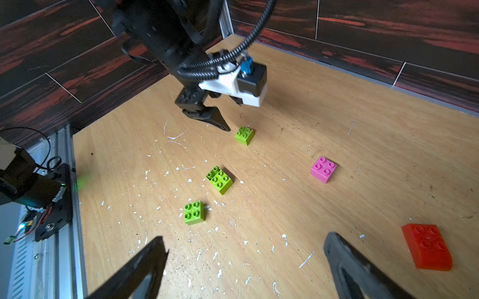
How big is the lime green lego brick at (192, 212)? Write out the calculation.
Real span ≈ 3.6 cm
Endpoints: (184, 214), (204, 211)
Span in pixels = sqrt((204 - 184)^2 + (214 - 211)^2) = 20 px
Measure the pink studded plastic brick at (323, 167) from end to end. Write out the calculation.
Real span ≈ 3.6 cm
Endpoints: (317, 178), (328, 160)
Span in pixels = sqrt((328 - 317)^2 + (178 - 160)^2) = 21 px
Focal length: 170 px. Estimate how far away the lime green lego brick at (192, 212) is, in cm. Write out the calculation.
Distance from the camera = focal length * real span / span in pixels = 170 * 3.6 / 20 = 30.6 cm
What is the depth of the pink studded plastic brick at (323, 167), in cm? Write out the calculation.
Distance from the camera = focal length * real span / span in pixels = 170 * 3.6 / 21 = 29.1 cm
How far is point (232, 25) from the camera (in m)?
0.74
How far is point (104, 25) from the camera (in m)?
0.54
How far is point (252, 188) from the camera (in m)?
0.32
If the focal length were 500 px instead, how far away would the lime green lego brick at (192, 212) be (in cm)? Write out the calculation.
Distance from the camera = focal length * real span / span in pixels = 500 * 3.6 / 20 = 90.0 cm
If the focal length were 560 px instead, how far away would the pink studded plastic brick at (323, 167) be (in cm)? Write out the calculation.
Distance from the camera = focal length * real span / span in pixels = 560 * 3.6 / 21 = 96.0 cm
